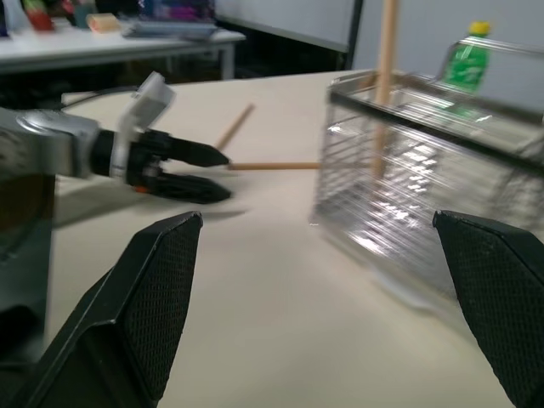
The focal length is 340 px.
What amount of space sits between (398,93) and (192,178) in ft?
0.715

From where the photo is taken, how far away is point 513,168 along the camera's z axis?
0.568 feet

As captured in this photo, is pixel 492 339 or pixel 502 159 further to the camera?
pixel 502 159

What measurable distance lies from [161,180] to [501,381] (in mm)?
323

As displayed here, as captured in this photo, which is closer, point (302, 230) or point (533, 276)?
point (533, 276)

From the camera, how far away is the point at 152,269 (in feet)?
0.219

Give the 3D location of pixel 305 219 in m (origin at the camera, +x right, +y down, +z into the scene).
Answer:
(0.040, 0.017, 0.356)

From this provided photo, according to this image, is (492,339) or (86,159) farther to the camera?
(86,159)

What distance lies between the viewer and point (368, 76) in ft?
0.929

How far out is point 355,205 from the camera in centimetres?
28.8

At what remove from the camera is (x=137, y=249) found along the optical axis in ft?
0.232

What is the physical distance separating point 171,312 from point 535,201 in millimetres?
213

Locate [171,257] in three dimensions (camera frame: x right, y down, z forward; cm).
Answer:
(-2.2, 1.2, 7.7)

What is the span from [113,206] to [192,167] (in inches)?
4.46

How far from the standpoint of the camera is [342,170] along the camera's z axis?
292 millimetres

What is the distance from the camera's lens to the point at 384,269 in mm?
282

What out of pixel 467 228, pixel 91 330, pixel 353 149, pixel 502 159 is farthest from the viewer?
pixel 353 149

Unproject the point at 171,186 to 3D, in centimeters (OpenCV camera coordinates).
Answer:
(-10.0, -1.8, 34.8)

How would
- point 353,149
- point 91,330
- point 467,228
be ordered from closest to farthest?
point 91,330 → point 467,228 → point 353,149

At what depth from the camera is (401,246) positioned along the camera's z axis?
263 millimetres

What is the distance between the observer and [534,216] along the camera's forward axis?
0.630 feet

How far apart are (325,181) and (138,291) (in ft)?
0.853

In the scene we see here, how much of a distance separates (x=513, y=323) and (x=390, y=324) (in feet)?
0.647
